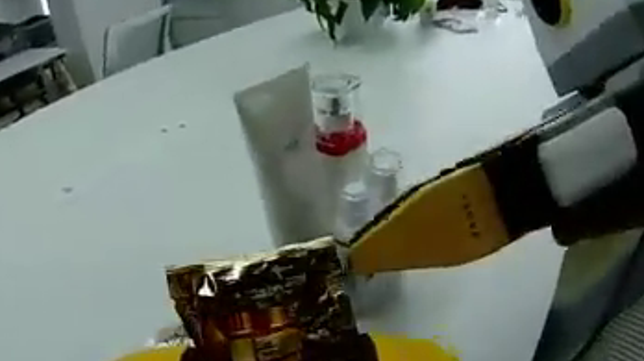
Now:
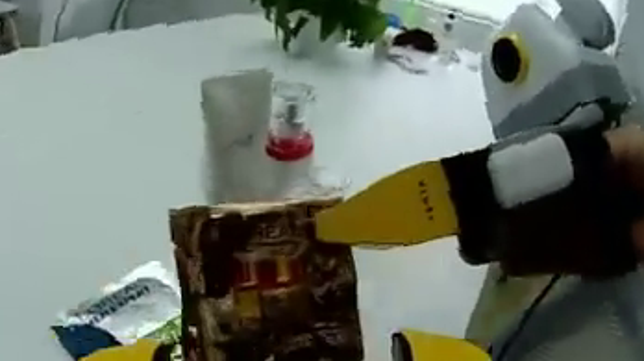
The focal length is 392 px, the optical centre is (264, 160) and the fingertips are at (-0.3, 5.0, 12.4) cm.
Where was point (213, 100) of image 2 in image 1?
[250, 112]
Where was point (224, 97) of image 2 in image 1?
[260, 106]
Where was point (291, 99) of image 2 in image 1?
[332, 91]
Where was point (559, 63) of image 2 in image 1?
[603, 2]
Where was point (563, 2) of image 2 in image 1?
out of view
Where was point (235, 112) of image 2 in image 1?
[275, 118]
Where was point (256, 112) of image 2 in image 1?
[296, 114]
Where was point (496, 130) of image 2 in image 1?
[553, 75]
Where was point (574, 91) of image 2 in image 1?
[624, 36]
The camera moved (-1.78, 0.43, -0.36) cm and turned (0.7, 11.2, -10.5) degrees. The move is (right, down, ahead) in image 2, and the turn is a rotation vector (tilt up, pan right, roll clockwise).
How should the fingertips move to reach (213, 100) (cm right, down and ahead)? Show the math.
Match in image 1: (250, 112)
Lens distortion: small
With the camera's turn undone = (250, 112) rotated by (-0.7, -11.2, 10.5) degrees = (181, 107)
Disparity in x = 181 - 213 = -32 px
Pixels from centre = 181 - 264 = -83 px
Depth = (focal length · move right - pixels from centre · move ahead) / disparity = (392 · (-1.78) - (-83) · (-0.36)) / (-32) = (-697.76 - 29.88) / (-32) = -727.64 / (-32) = 22.7 cm
Right of the camera = (x - centre x) · depth / focal length = (213 - 264) · 22.7 / 392 = -3.0 cm
Down from the camera = (y - centre y) · depth / focal length = (100 - 160) · 22.7 / 392 = -3.5 cm
From the fingertips = (right, down, depth) - fingertips = (-3.0, -3.5, 22.7) - (-0.3, 5.0, 12.4) = (-2.7, -8.5, 10.3) cm
Would the fingertips close on that exact spot? no
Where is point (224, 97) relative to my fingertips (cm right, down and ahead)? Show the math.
Match in image 1: (260, 106)
Lens distortion: small
With the camera's turn undone = (260, 106) rotated by (-0.7, -11.2, 10.5) degrees = (192, 103)
Disparity in x = 192 - 224 = -32 px
Pixels from centre = 192 - 264 = -72 px
Depth = (focal length · move right - pixels from centre · move ahead) / disparity = (392 · (-1.78) - (-72) · (-0.36)) / (-32) = (-697.76 - 25.92) / (-32) = -723.68 / (-32) = 22.6 cm
Right of the camera = (x - centre x) · depth / focal length = (224 - 264) · 22.6 / 392 = -2.3 cm
Down from the camera = (y - centre y) · depth / focal length = (97 - 160) · 22.6 / 392 = -3.6 cm
From the fingertips = (right, down, depth) - fingertips = (-2.3, -3.6, 22.6) - (-0.3, 5.0, 12.4) = (-2.0, -8.6, 10.2) cm
Would the fingertips close on that exact spot? no
